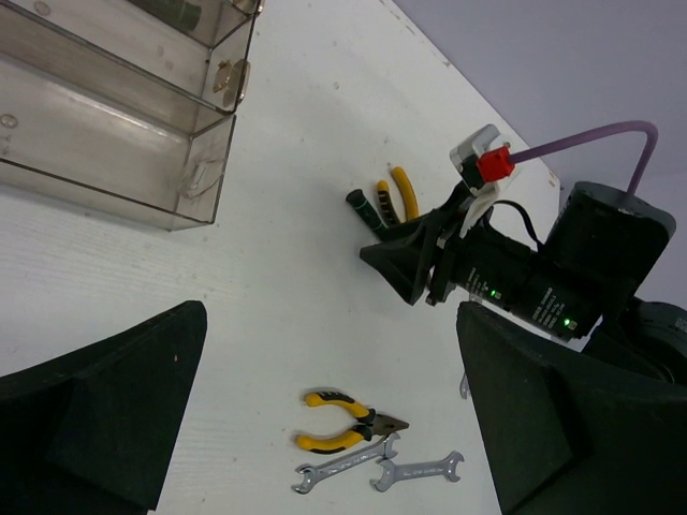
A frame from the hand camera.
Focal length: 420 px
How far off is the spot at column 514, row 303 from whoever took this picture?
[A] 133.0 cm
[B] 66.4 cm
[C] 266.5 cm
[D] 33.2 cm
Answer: D
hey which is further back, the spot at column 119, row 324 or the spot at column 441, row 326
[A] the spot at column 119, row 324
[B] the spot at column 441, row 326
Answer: B
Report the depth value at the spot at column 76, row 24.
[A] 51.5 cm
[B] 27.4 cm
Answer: B
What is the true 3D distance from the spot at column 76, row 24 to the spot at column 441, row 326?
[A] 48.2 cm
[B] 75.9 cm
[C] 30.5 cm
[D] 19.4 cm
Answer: A
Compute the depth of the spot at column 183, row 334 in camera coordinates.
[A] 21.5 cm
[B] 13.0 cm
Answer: B
